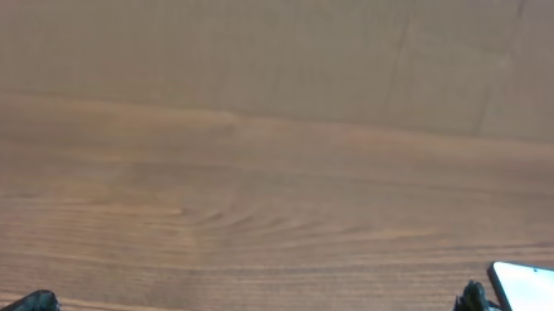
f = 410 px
Is it more than 97 centimeters from the camera to the brown cardboard wall @ (237, 18)?
No.

depth check: the spot at pixel (14, 169) beyond the spot at pixel (142, 121)?
No.

In terms of depth, which comes first from the camera: the spot at pixel (11, 184) or the spot at pixel (379, 173)?
spot at pixel (11, 184)

